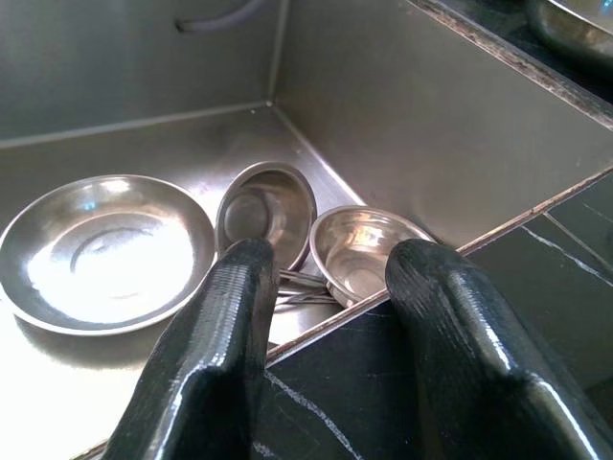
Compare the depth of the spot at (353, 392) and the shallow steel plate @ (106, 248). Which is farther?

shallow steel plate @ (106, 248)

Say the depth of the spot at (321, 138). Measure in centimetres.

51.9

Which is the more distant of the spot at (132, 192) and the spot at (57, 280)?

spot at (132, 192)

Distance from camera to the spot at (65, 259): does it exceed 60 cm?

no

